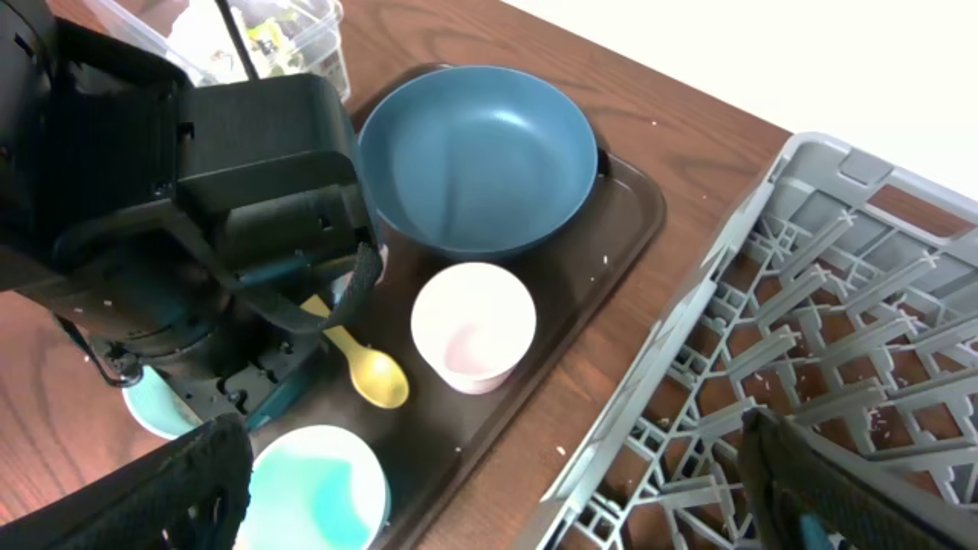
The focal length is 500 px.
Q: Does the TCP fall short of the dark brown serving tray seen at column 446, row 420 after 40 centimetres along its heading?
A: No
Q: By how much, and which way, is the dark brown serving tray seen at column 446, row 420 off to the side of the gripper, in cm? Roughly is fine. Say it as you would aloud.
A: Three centimetres left
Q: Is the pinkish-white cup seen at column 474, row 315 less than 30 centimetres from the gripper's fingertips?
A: Yes
